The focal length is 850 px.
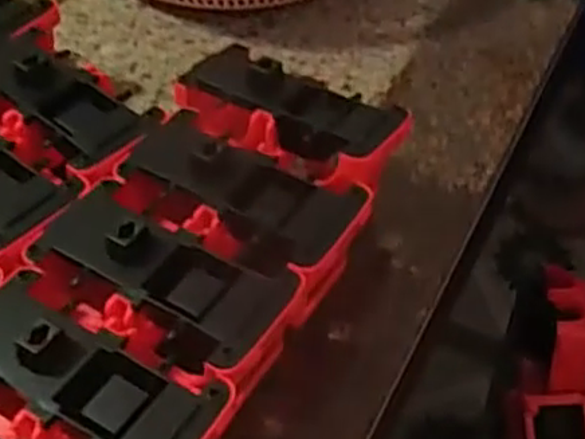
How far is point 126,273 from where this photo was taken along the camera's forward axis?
0.497 meters

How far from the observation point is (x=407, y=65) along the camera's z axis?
77.2cm

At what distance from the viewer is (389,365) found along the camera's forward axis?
55.7 centimetres

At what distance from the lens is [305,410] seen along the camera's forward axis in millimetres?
534

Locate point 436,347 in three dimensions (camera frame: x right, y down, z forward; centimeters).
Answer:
(22.7, 20.0, 134.2)

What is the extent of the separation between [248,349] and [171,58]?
396 millimetres

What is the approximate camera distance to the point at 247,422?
526 mm

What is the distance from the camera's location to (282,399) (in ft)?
1.765

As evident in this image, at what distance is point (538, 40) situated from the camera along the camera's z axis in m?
0.795

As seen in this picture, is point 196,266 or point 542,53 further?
point 542,53

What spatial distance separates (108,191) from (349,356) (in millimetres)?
189

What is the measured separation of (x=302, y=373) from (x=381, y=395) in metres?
0.052

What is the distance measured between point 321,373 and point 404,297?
0.082 m

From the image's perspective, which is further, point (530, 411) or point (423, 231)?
point (530, 411)

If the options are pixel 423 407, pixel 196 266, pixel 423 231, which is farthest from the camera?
pixel 423 407

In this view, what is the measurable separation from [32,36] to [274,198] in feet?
0.849

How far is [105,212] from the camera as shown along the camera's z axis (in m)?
0.522

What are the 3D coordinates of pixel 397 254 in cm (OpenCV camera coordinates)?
(7.6, 2.5, 61.5)

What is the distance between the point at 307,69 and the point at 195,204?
271mm

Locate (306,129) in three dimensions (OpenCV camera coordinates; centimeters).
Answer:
(0.9, -5.9, 56.4)

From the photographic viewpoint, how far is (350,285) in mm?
599

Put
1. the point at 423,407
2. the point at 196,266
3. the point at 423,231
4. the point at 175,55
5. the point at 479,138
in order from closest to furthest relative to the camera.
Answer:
the point at 196,266 < the point at 423,231 < the point at 479,138 < the point at 175,55 < the point at 423,407
